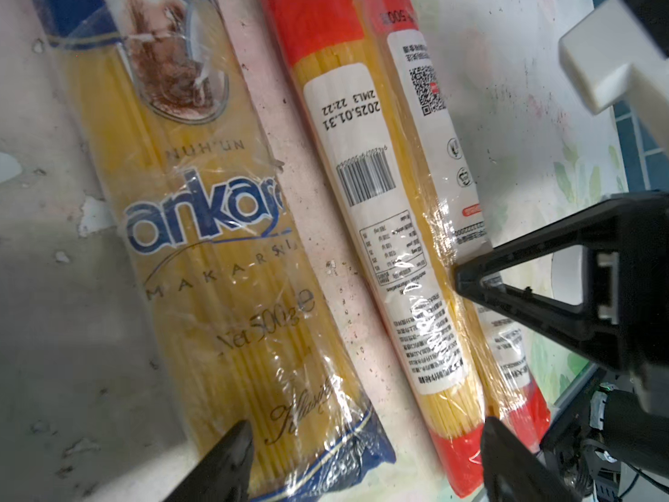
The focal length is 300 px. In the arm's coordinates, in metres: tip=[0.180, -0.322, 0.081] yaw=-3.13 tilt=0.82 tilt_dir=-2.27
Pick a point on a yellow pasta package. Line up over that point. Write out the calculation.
Yellow pasta package: pixel (251, 344)
Going straight down, the gripper lands at: (322, 395)
Gap right in the image ≈ -0.027 m
Gap up in the image ≈ 0.020 m
Image right, in the arm's axes = (cos(yaw), sin(yaw)) = (cos(-3.13), sin(-3.13)) = (-1.000, -0.012)
Image up, in the arm's axes = (-sin(yaw), cos(yaw)) = (0.012, -1.000)
Move = gap right × image right + gap up × image up = -0.027 × (-1.000, -0.012) + 0.020 × (0.012, -1.000) = (0.027, -0.020) m
New position = tip + move = (0.180, -0.322) + (0.027, -0.020) = (0.207, -0.342) m
Distance to move = √(0.027² + (-0.020)²) = 0.034 m
Lined up before moving (within 0.02 m)? 0.034 ≥ 0.02, so no
